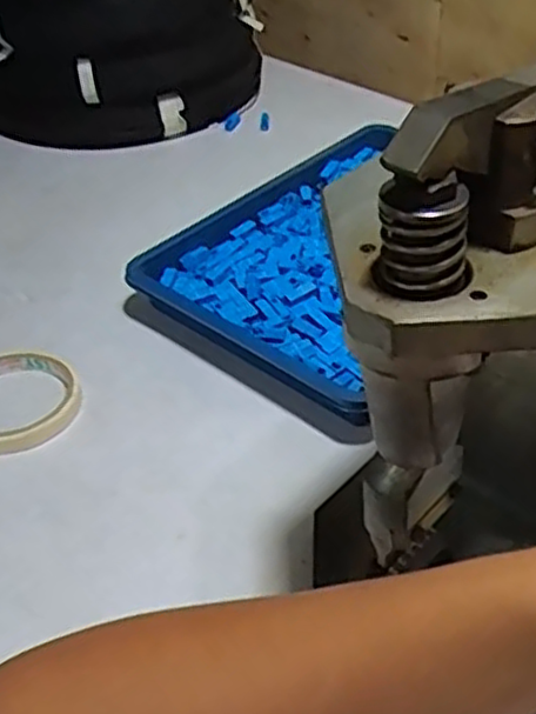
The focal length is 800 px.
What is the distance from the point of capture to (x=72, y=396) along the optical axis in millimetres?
561

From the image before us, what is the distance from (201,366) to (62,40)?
34.6cm

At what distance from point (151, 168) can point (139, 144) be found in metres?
0.03

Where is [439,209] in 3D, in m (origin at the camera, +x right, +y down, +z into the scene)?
(0.055, -0.047, 0.252)

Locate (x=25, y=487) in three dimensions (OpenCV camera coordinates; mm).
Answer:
(-146, 80, 513)

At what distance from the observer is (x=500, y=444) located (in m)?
0.42

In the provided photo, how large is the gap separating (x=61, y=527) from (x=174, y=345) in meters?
0.17

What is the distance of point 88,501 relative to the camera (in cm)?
49.7

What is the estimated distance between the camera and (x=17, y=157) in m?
0.82

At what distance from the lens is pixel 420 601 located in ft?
0.83

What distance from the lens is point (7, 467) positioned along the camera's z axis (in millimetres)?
529

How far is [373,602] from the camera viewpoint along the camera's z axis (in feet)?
0.86

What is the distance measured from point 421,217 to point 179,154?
65.2 centimetres

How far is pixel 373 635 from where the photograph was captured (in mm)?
252

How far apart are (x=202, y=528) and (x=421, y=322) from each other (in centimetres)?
26.3

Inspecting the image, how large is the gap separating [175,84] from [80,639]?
0.62 m

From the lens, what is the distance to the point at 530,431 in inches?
15.80

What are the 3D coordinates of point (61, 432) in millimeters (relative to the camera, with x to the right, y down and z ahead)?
(-133, 50, 550)
